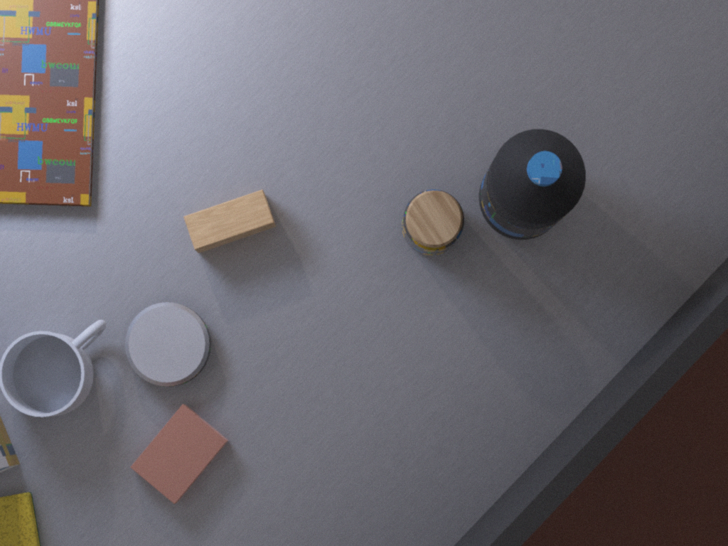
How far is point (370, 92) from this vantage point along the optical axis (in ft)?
7.95

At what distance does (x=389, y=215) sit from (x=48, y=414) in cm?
40.2

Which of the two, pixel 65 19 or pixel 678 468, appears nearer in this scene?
pixel 65 19

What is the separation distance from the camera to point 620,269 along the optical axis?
241.3 centimetres

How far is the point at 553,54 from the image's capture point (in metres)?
2.42

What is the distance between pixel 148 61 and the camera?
95.41 inches

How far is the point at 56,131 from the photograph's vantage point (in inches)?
94.32

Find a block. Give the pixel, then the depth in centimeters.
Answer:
(179,453), 237.1 centimeters

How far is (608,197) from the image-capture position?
2.42 metres

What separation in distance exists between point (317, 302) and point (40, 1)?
41.8cm

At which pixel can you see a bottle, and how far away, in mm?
(532, 184), 2131 mm

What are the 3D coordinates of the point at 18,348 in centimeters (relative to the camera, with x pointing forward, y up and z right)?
(237.6, -7.6, -34.8)

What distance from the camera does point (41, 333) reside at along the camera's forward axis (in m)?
2.33

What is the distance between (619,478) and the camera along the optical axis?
316.1 centimetres

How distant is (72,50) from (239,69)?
171 mm

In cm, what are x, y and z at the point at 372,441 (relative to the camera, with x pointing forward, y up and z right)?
(240.3, -17.2, 0.8)

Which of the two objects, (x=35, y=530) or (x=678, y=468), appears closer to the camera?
(x=35, y=530)

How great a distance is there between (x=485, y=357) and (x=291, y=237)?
0.765 feet
